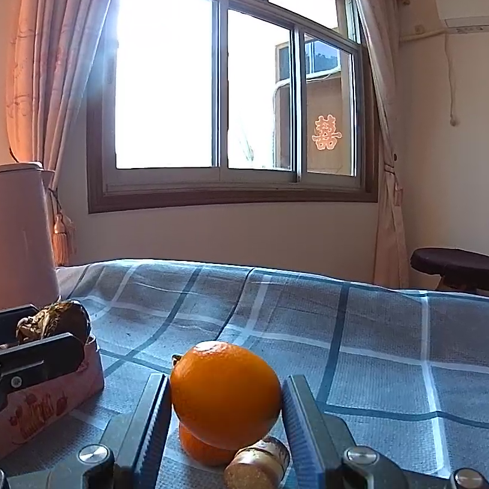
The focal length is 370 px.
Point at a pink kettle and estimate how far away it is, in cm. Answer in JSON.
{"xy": [11, 272], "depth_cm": 46.2}
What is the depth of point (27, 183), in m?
0.45
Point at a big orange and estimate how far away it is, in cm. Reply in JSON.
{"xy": [224, 390], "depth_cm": 11.2}
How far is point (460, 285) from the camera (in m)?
1.71
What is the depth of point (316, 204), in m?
1.94
